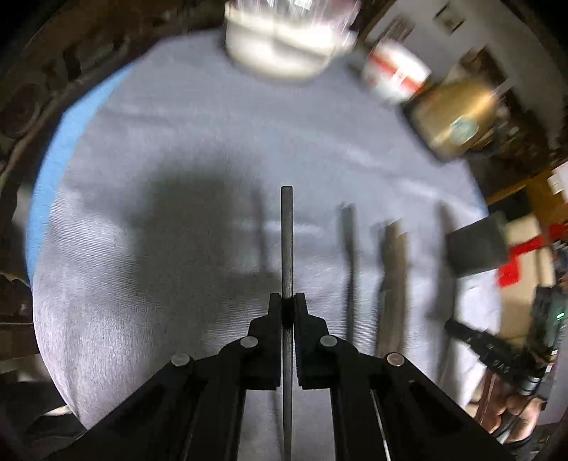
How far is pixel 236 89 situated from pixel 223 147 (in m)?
0.099

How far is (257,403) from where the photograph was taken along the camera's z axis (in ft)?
0.431

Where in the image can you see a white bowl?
[284,46]

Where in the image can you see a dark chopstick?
[287, 241]

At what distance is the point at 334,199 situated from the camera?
20.8cm

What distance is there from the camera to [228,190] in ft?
0.559

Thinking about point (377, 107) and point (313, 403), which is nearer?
point (313, 403)

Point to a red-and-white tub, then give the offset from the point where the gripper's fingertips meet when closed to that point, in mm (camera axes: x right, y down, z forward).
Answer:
(394, 75), offset (186, -315, 116)

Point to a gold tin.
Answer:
(458, 117)

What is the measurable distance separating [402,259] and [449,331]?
0.107 meters

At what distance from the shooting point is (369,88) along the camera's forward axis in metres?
0.306

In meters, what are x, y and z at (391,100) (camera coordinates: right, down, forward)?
(0.207, -0.272, 0.313)

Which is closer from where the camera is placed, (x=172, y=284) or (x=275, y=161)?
(x=172, y=284)

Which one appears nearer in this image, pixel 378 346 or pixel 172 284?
pixel 172 284

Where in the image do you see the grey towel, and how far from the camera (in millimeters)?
(185, 135), 169 millimeters

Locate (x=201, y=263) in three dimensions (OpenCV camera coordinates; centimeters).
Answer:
(-5.8, 1.5, 14.7)

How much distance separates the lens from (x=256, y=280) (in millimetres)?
159

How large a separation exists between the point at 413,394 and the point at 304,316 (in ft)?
0.200

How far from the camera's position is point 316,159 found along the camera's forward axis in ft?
0.706

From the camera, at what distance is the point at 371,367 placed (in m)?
0.064

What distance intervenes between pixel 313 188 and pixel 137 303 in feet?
0.588

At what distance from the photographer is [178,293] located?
5.34 inches
